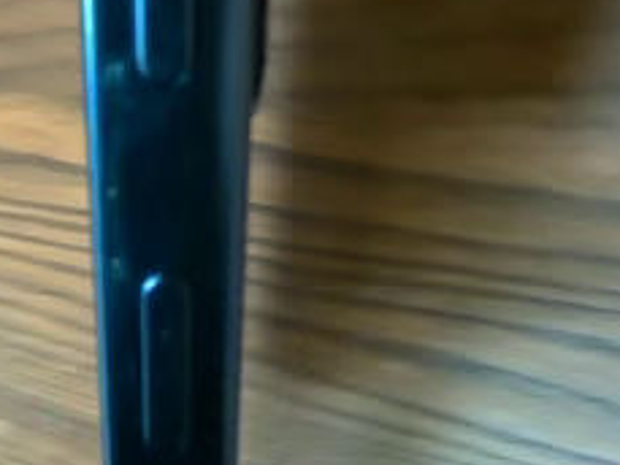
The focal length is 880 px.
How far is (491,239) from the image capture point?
0.143 metres

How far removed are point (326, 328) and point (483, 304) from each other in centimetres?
3.0

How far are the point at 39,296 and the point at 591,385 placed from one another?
0.384ft

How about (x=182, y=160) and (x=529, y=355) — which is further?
(x=529, y=355)

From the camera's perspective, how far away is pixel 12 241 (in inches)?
7.58

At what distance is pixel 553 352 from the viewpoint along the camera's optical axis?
14.4cm

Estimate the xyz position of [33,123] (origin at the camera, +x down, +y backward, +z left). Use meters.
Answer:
(-0.023, -0.180, 0.058)

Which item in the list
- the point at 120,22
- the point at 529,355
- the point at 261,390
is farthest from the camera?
the point at 261,390

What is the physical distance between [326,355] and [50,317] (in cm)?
6.9

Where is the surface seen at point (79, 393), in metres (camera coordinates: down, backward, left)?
(0.037, -0.197, 0.053)

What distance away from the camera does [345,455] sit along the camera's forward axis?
168mm

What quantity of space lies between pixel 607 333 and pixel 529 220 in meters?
0.021

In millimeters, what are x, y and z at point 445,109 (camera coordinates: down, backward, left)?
(-19, -140, -20)

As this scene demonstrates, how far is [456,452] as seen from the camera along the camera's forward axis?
0.157 m

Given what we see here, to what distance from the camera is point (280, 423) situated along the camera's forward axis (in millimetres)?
172

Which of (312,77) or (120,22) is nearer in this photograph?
(120,22)

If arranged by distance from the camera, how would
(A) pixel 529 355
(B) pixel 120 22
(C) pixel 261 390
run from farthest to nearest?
1. (C) pixel 261 390
2. (A) pixel 529 355
3. (B) pixel 120 22

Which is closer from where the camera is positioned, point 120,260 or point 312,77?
point 120,260

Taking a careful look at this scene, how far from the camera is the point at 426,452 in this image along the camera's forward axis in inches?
6.28

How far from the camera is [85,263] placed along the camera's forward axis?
0.184 metres

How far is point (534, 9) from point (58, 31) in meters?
0.091

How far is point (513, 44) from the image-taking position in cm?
13.3

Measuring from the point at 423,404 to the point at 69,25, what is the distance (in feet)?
0.321
